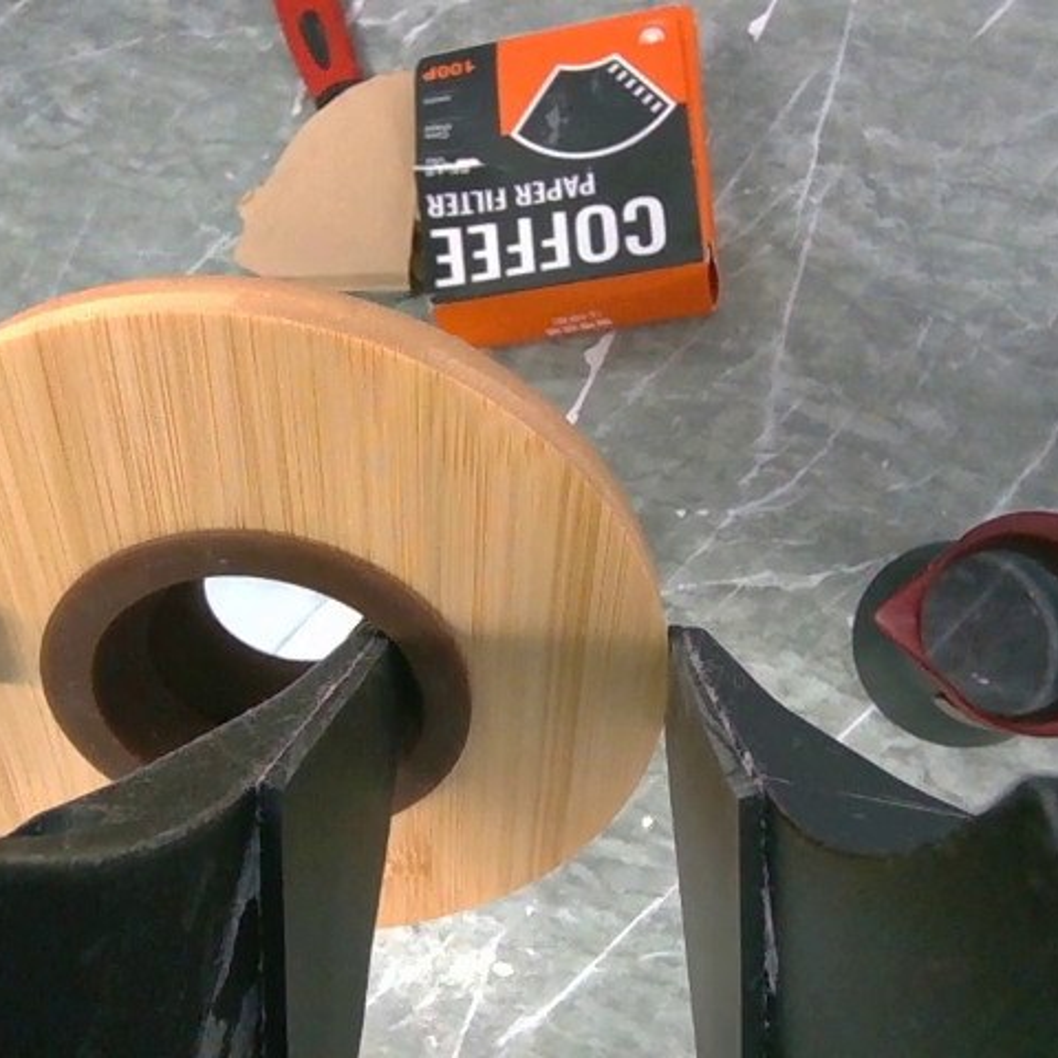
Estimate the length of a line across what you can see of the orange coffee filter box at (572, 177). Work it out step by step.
True size ≈ 13.5 cm
Edge pixels: (418, 199), (706, 158)
Size in pixels = √((706 - 418)² + (199 - 158)²) = 291 px
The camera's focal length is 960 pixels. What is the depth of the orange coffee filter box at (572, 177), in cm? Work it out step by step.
Depth = focal length × true size / size in pixels = 960 × 13.5 / 291 = 44.5 cm
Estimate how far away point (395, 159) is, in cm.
48.6
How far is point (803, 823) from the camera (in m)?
0.070
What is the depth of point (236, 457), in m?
0.117
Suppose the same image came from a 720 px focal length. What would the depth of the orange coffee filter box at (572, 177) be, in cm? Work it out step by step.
Depth = focal length × true size / size in pixels = 720 × 13.5 / 291 = 33.4 cm
